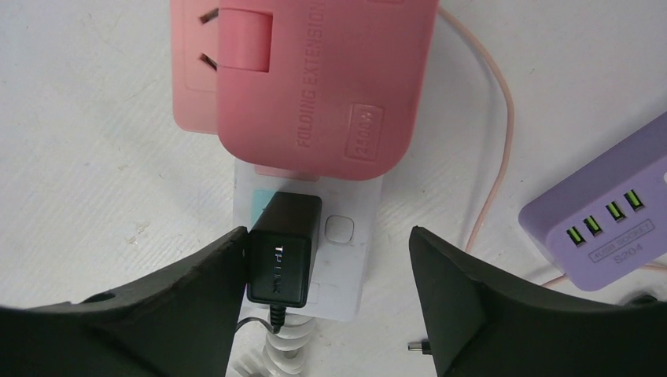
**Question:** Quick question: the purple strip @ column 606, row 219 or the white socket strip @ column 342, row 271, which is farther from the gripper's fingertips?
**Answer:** purple strip

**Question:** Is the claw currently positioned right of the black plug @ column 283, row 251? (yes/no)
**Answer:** Yes

